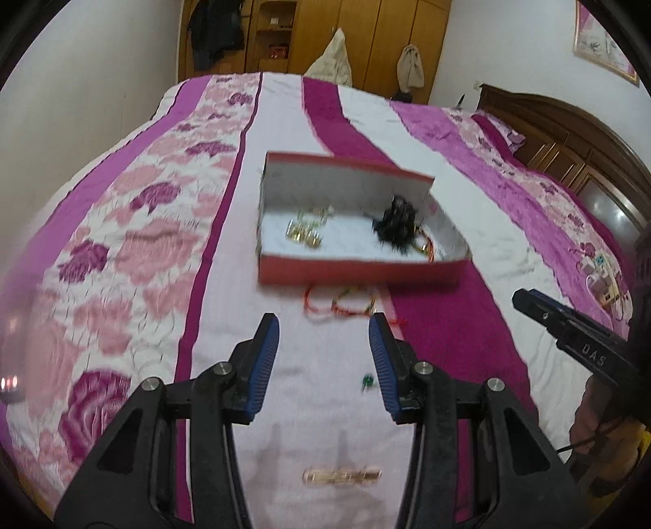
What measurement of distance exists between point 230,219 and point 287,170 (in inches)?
4.19

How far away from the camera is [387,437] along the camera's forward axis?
0.17 metres

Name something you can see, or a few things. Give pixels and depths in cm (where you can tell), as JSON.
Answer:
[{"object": "striped bedspread", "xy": [467, 228], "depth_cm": 42.6}, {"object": "black hair tie", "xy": [396, 224]}, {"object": "red box", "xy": [357, 273], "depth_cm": 26.4}]

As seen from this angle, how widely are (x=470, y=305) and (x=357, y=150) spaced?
495 mm

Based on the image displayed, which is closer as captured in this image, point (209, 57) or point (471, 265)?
point (471, 265)

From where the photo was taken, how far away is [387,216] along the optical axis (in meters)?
0.35

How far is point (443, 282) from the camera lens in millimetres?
314

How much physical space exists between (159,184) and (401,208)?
40.7 cm

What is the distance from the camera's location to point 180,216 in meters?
0.31

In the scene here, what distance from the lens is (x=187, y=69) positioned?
6.736 feet

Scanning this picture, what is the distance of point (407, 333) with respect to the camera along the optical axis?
0.25m

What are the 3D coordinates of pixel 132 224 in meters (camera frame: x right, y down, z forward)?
(-0.276, -0.051, 0.287)

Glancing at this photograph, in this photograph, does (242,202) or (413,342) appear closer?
(413,342)

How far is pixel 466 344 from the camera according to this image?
0.24 metres

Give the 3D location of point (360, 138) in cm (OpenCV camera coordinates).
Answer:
(12.7, -39.3, 73.6)

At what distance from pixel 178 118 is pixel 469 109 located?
7.551 feet

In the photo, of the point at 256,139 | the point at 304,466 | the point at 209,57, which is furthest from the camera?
the point at 209,57

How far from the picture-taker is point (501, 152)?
1119 mm
